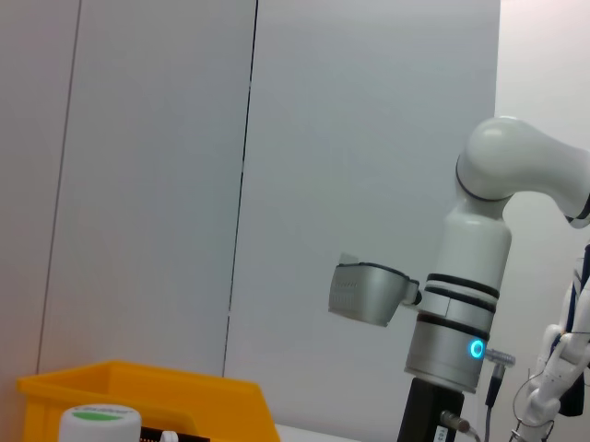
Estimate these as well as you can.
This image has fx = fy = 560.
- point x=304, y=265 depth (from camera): 35.7 inches
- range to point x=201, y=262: 33.5 inches
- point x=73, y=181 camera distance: 23.5 inches
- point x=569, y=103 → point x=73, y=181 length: 90.7 inches
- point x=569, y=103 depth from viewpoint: 93.3 inches
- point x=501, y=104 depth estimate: 96.1 inches
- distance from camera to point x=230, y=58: 35.9 inches
